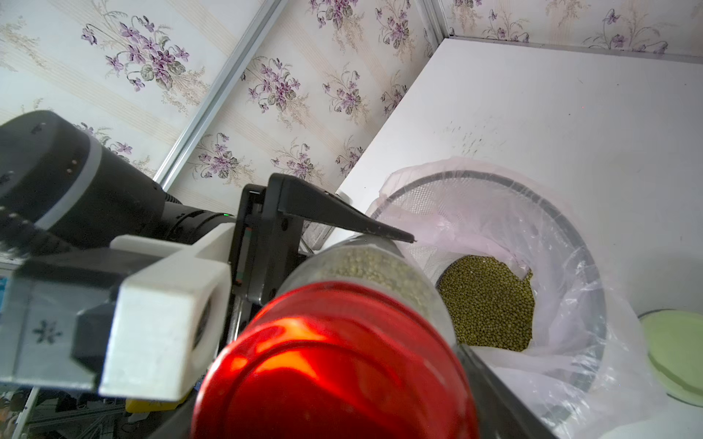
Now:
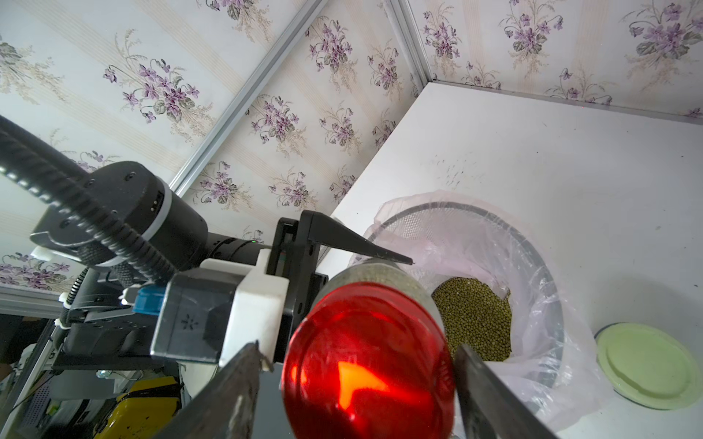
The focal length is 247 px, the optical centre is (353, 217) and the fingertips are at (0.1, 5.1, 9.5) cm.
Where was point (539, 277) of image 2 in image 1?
[576, 259]
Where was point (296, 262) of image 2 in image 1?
[263, 239]
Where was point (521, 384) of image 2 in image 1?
[548, 384]
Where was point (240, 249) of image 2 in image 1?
[205, 223]
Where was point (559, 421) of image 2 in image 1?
[595, 431]
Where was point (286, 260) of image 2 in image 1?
[252, 237]
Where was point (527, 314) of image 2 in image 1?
[557, 302]
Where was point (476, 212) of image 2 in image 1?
[499, 182]
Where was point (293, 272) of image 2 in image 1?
[260, 252]
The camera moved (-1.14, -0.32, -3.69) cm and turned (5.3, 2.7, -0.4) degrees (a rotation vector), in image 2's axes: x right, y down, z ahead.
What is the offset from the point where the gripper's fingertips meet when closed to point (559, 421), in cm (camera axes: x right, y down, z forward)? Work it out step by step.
In image 1: (595, 431)
Lens distortion: small
With the camera's turn undone = (595, 431) rotated by (-5.3, -2.7, 0.4) degrees = (591, 465)
Parallax in y = 465 - 421 = 44 px
Pixels from centre = 465 - 217 = 248 px
Depth = (focal length * move down - pixels from centre * move ahead) / parallax = (247 * (-0.32) - 248 * (-3.69)) / 44 = (-79.04 - (-915.12)) / 44 = 836.08 / 44 = 19.0 cm
Right of the camera ~ 15.9 cm
Down from the camera ~ 14.7 cm
From the fingertips = (right, down, depth) - fingertips = (15.9, 14.7, 19.0) - (0.1, 5.1, 9.5) = (15.8, 9.6, 9.5) cm
If I closed now, would that point be between the fingertips? no
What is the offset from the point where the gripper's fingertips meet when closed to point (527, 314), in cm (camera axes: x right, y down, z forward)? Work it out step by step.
In image 1: (557, 302)
Lens distortion: small
With the camera's turn undone = (557, 302) rotated by (-5.3, -2.7, 0.4) degrees = (544, 326)
Parallax in x = 544 - 527 = 17 px
Pixels from centre = 544 - 353 = 191 px
Depth = (focal length * move right - pixels from centre * move ahead) / parallax = (247 * (-1.14) - 191 * (-3.69)) / 17 = (-281.58 - (-704.79)) / 17 = 423.21 / 17 = 24.9 cm
Right of the camera ~ 17.5 cm
Down from the camera ~ 9.1 cm
From the fingertips = (right, down, depth) - fingertips = (17.5, 9.1, 24.9) - (0.1, 5.1, 9.5) = (17.4, 4.0, 15.4) cm
If I closed now, would that point be between the fingertips? no
